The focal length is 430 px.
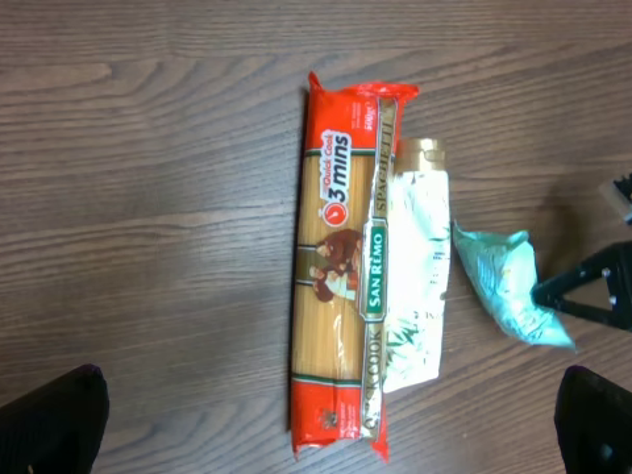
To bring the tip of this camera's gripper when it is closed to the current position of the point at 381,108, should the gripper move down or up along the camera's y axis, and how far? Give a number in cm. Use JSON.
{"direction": "up", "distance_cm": 13.4}

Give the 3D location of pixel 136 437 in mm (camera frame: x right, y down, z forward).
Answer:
(-142, 159, 337)

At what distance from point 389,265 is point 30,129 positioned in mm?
291

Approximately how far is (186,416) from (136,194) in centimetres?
18.3

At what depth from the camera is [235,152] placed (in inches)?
13.97

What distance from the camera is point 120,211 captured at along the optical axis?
33.5 cm

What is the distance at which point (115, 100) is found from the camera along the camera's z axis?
1.097 ft

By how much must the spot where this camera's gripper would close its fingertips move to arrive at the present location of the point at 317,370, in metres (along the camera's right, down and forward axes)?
(0.001, 0.071, 0.242)

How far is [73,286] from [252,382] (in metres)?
0.159

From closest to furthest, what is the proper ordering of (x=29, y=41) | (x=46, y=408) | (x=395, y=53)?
(x=46, y=408) < (x=29, y=41) < (x=395, y=53)

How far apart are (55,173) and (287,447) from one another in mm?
288

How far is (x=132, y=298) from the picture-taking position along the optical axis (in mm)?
337

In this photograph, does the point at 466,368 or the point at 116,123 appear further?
the point at 466,368

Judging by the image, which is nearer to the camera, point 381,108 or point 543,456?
point 381,108

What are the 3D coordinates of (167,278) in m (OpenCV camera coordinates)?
(-0.118, 0.033, 0.343)

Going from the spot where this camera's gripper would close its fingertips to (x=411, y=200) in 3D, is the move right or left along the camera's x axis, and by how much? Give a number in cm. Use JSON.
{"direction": "right", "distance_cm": 7.6}

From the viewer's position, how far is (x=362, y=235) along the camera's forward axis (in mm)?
335

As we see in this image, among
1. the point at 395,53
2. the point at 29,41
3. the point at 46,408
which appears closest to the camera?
the point at 46,408

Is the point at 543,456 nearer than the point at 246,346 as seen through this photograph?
No

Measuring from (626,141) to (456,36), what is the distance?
0.723 ft

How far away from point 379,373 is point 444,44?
0.304 m

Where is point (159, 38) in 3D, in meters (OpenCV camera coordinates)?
(-0.124, -0.158, 0.342)

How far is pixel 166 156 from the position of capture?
1.125ft

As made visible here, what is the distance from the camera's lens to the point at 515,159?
41.4cm

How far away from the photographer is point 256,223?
1.176 feet

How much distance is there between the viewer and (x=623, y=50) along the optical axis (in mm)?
444

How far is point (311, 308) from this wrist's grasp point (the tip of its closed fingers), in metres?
0.245
